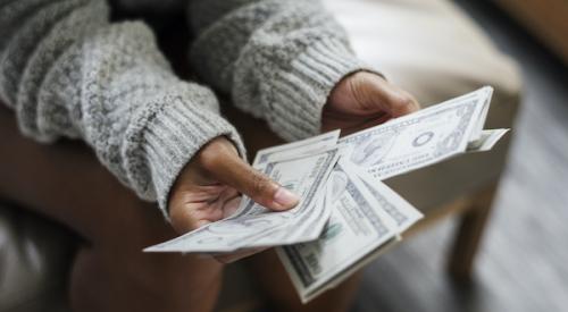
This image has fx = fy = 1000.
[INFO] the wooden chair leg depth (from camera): 1.63 metres
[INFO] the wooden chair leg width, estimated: 0.04 metres
